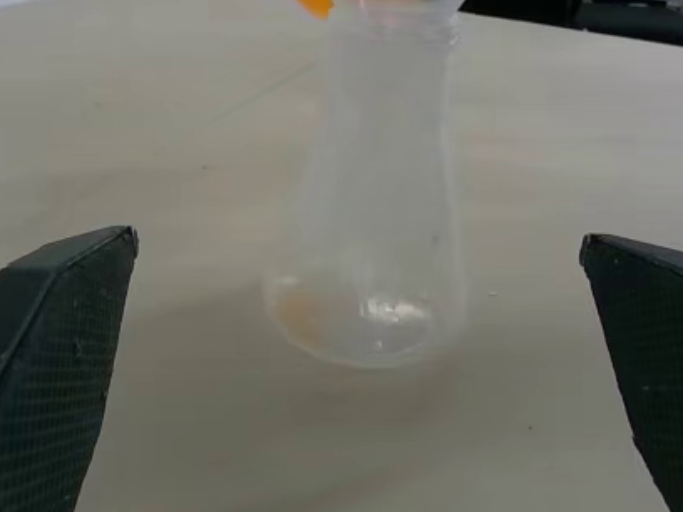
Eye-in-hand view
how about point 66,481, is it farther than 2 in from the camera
yes

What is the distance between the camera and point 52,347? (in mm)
70

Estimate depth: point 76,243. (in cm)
8.9

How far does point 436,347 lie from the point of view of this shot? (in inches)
10.8

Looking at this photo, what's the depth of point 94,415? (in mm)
84

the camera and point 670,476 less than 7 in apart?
yes

